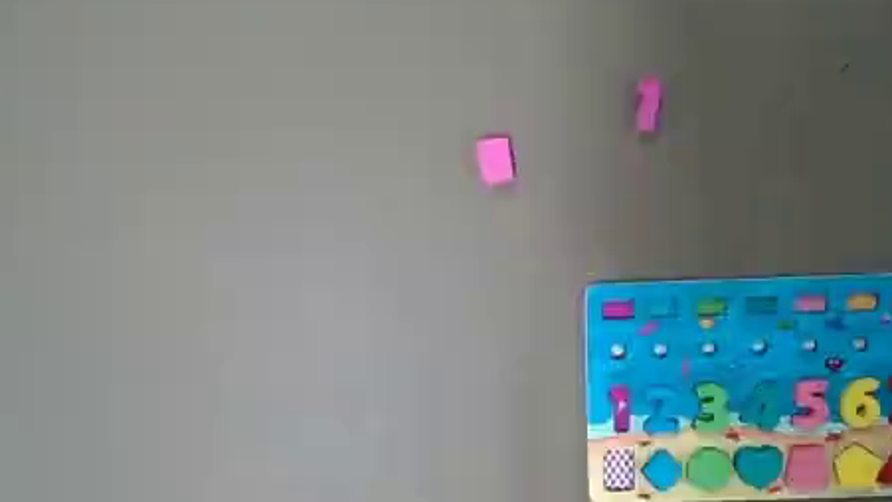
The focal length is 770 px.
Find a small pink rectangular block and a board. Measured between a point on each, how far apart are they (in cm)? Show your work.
Small pink rectangular block: pixel (493, 147), depth ≈ 56.8 cm
Board: pixel (845, 384), depth ≈ 59.2 cm
Difference in the image plane ≈ 32.6 cm
Depth difference = 59.2 − 56.8 = 2.4 cm
Distance = √(difference in the image plane² + depth difference²) = √(32.6² + 2.4²) = 32.7 cm
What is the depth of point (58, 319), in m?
0.62
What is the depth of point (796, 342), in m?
0.59
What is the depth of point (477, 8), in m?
0.56
